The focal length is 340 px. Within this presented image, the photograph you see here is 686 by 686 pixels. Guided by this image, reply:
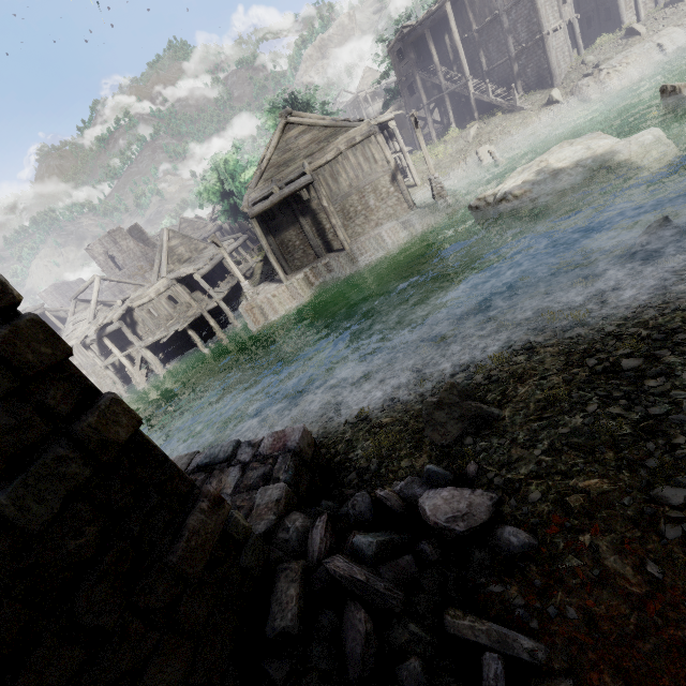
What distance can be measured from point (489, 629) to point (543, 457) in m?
2.21

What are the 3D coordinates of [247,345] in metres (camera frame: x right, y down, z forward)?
(-5.96, 0.17, 21.30)

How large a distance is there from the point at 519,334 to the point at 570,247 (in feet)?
17.6

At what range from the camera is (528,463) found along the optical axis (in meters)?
4.31

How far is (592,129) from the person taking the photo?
758 inches

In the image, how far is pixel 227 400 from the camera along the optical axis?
15281 mm

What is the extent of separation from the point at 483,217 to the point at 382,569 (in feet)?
51.0

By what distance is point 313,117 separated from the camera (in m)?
24.7

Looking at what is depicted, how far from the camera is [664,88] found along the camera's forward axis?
13977mm

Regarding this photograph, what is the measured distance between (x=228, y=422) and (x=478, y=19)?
35.0 m

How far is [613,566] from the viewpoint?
9.44ft

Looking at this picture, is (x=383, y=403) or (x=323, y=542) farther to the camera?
(x=383, y=403)

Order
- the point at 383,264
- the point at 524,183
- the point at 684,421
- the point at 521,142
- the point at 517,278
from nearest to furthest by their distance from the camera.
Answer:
the point at 684,421
the point at 517,278
the point at 524,183
the point at 383,264
the point at 521,142

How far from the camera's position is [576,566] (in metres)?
2.98

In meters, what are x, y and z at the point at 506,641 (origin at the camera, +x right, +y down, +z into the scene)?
(1.28, 2.34, 2.69)

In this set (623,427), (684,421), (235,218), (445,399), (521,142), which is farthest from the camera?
(235,218)

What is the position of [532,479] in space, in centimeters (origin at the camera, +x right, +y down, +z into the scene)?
(225, 162, 407)

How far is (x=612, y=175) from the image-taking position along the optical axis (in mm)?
12492

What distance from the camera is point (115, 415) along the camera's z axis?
278 cm

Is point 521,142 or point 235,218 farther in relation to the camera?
point 235,218

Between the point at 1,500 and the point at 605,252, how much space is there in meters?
12.2

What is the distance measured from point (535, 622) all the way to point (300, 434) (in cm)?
388
